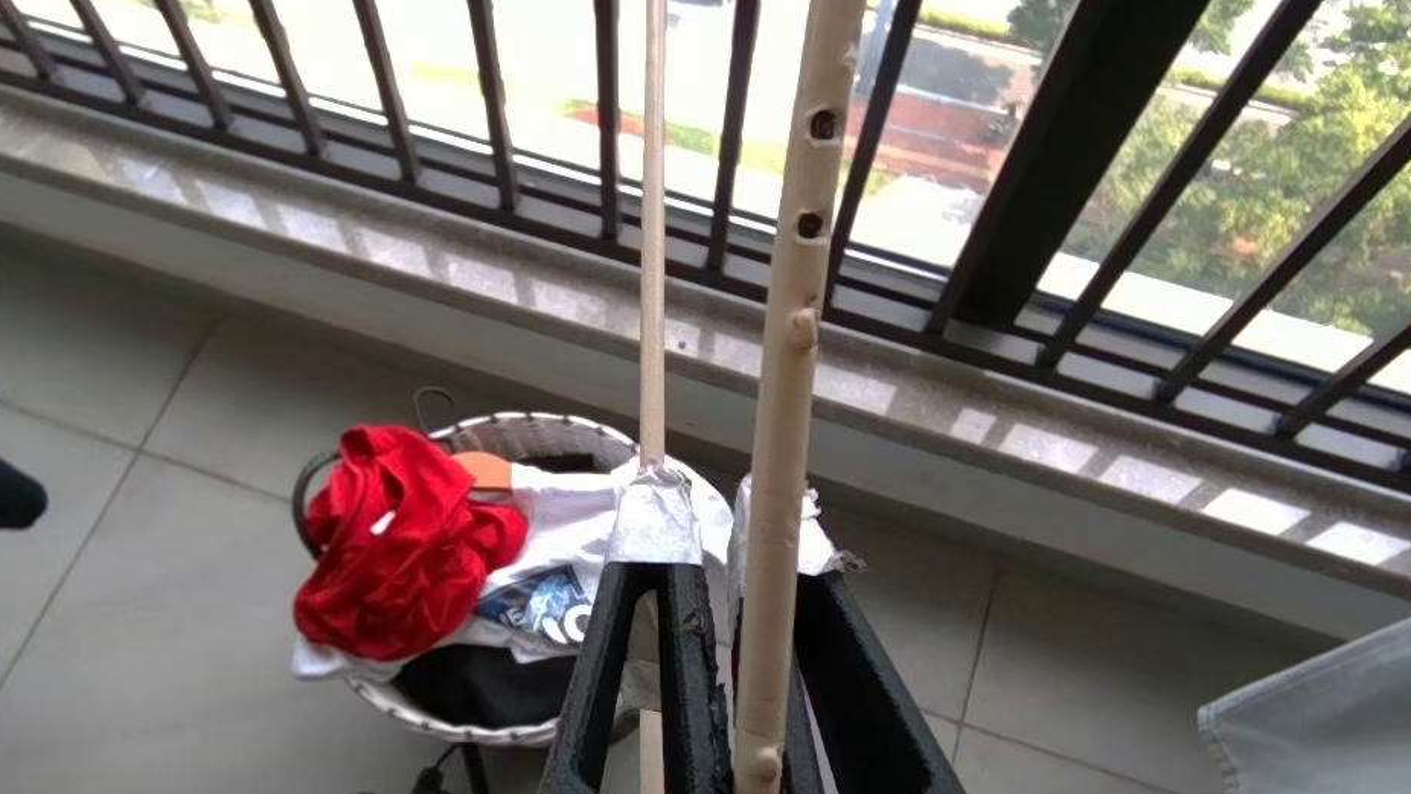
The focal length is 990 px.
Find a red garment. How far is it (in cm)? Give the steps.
Location: (390, 592)
Opposite edges: (314, 642), (456, 462)
Size in the image = √((456 − 314)² + (642 − 462)²) = 229 px
True size ≈ 21.6 cm
Depth = focal length × true size ÷ size in the image = 990 × 21.6 ÷ 229 = 93.4 cm
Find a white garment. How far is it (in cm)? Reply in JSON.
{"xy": [1407, 755], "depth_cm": 62.8}
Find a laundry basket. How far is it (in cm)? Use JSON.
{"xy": [526, 435], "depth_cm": 106.7}
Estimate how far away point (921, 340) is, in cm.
108.9
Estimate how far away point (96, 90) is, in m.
1.236
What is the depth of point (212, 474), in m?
1.406
